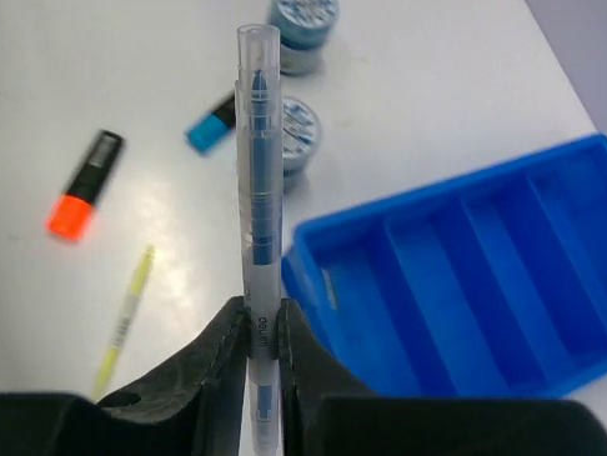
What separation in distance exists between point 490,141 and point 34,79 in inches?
18.78

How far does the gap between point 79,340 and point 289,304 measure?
0.316 metres

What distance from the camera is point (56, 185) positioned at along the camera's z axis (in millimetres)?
422

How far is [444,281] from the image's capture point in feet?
1.585

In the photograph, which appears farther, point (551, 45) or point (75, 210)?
point (551, 45)

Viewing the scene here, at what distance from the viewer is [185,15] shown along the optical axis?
20.27 inches

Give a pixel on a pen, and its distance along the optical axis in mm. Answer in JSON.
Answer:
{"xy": [260, 175], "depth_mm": 107}

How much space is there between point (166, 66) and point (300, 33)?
0.450 feet

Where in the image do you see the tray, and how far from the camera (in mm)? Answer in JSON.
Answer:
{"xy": [521, 287], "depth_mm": 506}

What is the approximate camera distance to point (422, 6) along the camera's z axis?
0.606 meters

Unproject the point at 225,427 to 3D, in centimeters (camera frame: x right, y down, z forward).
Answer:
(-1.1, 2.9, 6.9)

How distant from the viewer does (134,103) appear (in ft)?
1.532

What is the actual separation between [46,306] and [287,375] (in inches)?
14.43

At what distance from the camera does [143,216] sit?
433 millimetres

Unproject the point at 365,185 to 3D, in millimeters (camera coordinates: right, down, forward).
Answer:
(62, -43, 502)

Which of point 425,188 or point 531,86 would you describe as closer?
point 425,188

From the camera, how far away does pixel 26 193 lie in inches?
16.28

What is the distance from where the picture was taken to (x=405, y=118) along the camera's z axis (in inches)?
21.40
